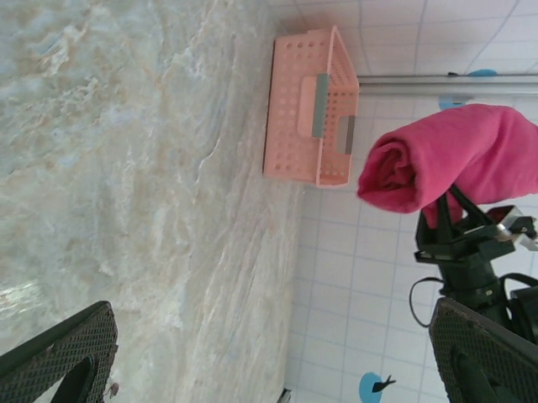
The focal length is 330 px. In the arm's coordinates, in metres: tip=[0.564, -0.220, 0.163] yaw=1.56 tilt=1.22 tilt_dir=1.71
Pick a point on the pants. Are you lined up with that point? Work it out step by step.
Pants: at (454, 151)
Going straight down, the gripper lands: left of the picture
Gap right in the picture ~ 0.303 m
Gap up in the picture ~ 0.003 m
Picture right, in the arm's axes = (cos(yaw), sin(yaw)) = (cos(1.56), sin(1.56)) = (0.011, 1.000)
Picture up, in the arm's axes = (-sin(yaw), cos(yaw)) = (-1.000, 0.011)
Move = gap right * picture right + gap up * picture up = 0.303 * (0.011, 1.000) + 0.003 * (-1.000, 0.011) = (0.000, 0.303) m
Goal = tip + move = (0.564, -0.220) + (0.000, 0.303) = (0.564, 0.083) m
Length of the move = sqrt(0.000**2 + 0.303**2) = 0.303 m
Lined up (within 0.02 m)? 0.303 >= 0.02, so no
